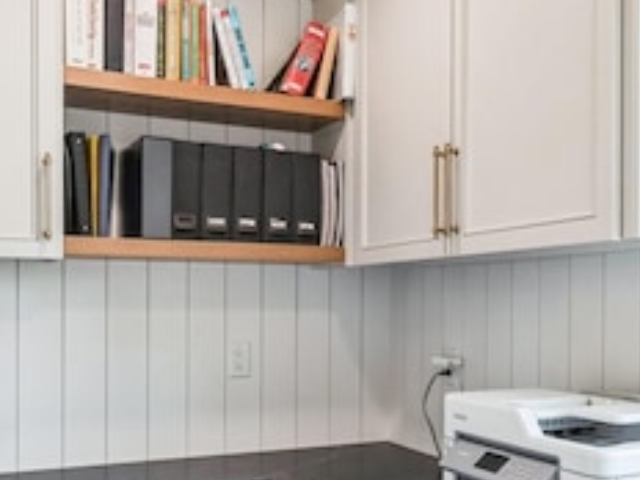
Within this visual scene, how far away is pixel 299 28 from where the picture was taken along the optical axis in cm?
289

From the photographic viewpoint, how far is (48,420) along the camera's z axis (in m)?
2.51

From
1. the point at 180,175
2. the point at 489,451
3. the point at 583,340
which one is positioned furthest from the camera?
the point at 180,175

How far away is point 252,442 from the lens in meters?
2.75

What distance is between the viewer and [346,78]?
8.42 feet

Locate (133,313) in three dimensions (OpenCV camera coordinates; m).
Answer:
(-0.58, 0.24, 2.64)

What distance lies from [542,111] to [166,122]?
4.56 ft

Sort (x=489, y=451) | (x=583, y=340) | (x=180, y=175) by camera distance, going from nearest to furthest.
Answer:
(x=489, y=451)
(x=583, y=340)
(x=180, y=175)

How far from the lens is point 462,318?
2.53 metres

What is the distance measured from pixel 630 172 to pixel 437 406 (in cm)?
132

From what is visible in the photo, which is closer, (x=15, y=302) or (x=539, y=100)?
(x=539, y=100)

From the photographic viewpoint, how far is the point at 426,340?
2719 mm

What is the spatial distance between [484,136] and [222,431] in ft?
4.52

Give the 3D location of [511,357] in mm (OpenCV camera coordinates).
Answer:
(553, 337, 2293)

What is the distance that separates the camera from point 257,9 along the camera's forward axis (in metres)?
2.83

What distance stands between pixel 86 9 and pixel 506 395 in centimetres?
154

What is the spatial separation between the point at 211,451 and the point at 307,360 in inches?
17.4

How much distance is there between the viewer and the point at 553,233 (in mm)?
1661

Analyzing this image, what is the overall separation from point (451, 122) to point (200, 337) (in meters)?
1.15

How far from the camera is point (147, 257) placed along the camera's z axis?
95.1 inches

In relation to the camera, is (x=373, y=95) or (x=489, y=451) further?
(x=373, y=95)

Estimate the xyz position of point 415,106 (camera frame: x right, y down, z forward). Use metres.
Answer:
(0.26, -0.36, 2.22)
